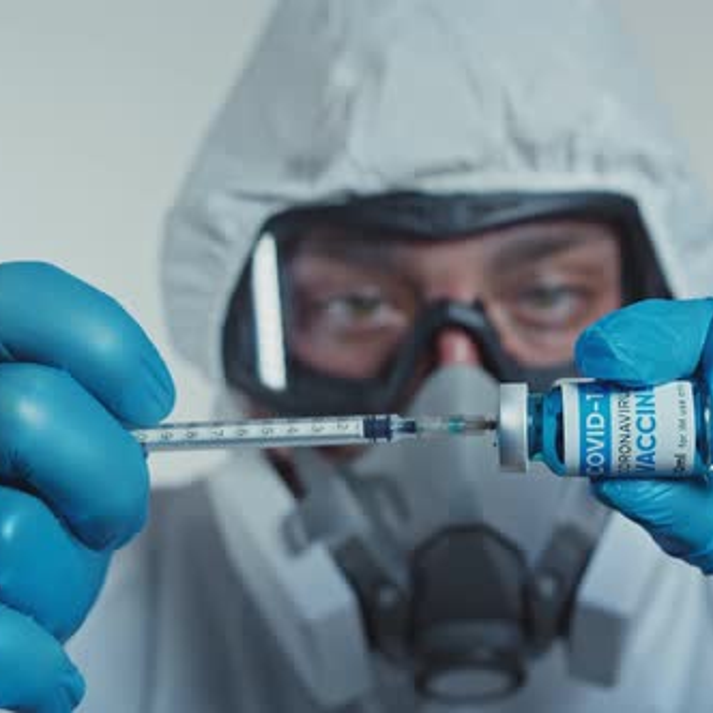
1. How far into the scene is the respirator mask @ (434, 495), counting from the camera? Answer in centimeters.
60.8cm or so.
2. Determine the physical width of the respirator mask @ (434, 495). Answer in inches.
It's about 7.0in across.
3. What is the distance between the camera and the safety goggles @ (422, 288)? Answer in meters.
I'd estimate 0.628m.
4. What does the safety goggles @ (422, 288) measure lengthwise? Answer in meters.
Maybe 0.192m.
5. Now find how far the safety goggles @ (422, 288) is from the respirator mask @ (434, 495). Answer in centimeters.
9.1cm
